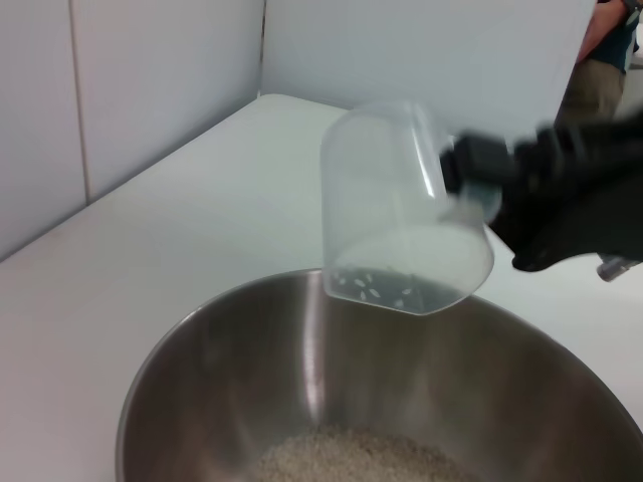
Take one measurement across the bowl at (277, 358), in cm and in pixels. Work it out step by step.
Real size ≈ 21.4 cm
Edge pixels: (137, 376), (595, 376)
Size in pixels = 595 − 137 = 458 px
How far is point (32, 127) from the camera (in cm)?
45.4
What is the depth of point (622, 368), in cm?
43.6
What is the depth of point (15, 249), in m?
0.48
